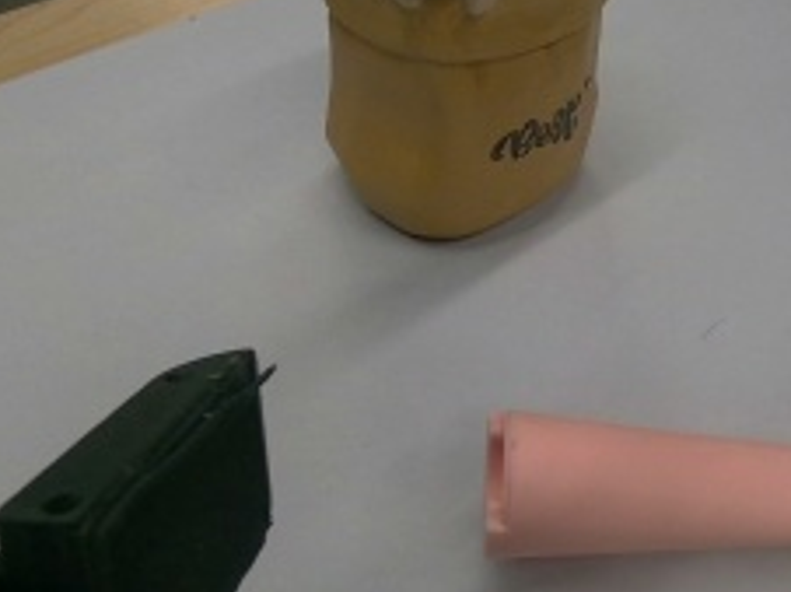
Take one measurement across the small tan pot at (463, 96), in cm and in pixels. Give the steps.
Real span ≈ 7.4 cm
Edge pixels: (334, 80), (593, 80)
Span in pixels = 593 − 334 = 259 px
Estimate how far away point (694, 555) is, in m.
0.175
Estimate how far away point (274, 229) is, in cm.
23.8
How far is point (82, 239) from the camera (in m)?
0.233
